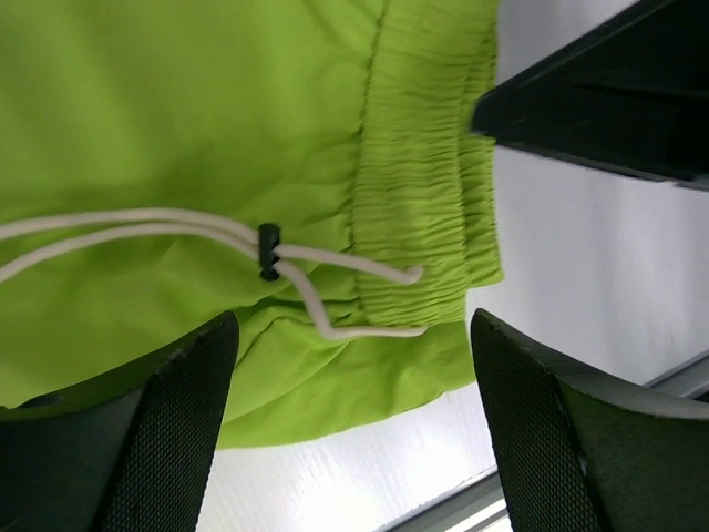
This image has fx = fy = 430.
The camera is separated from point [651, 49] by 5 inches.
Point [184, 232] is at a depth of 8 inches.
The distance from point [651, 49] to point [52, 365] is 10 inches.
The range from the camera to point [129, 336] is 8 inches.
Point [52, 365] has a depth from the camera of 8 inches.
Point [89, 100] lies at a distance from point [181, 299] of about 4 inches.
In the real scene, point [129, 336] and point [184, 232] are separated by 2 inches, point to point.
Looking through the camera, point [89, 100] is about 7 inches away.
